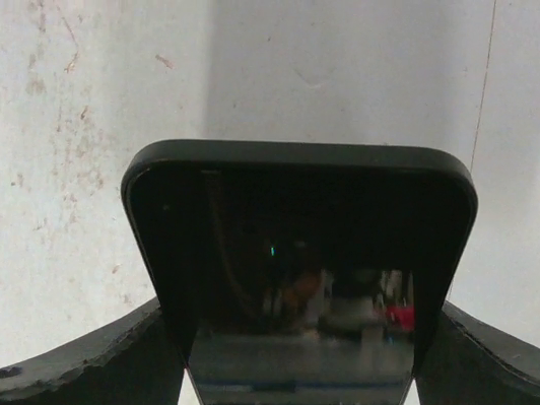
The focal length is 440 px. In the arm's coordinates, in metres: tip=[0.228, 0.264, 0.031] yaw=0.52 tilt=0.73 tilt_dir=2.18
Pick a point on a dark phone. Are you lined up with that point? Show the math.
Dark phone: at (300, 238)
Going straight down, the gripper lands at: (297, 296)
Gap right in the image ≈ 0.006 m
Gap up in the image ≈ 0.027 m
Image right, in the arm's axes = (cos(yaw), sin(yaw)) = (cos(0.52), sin(0.52)) = (0.868, 0.497)
Image up, in the arm's axes = (-sin(yaw), cos(yaw)) = (-0.497, 0.868)
Move = gap right × image right + gap up × image up = 0.006 × (0.868, 0.497) + 0.027 × (-0.497, 0.868) = (-0.008, 0.026) m
Goal = tip + move = (0.228, 0.264) + (-0.008, 0.026) = (0.220, 0.290) m
Distance to move = √((-0.008)² + 0.026²) = 0.027 m
Lined up (within 0.02 m)? 0.027 ≥ 0.02, so no
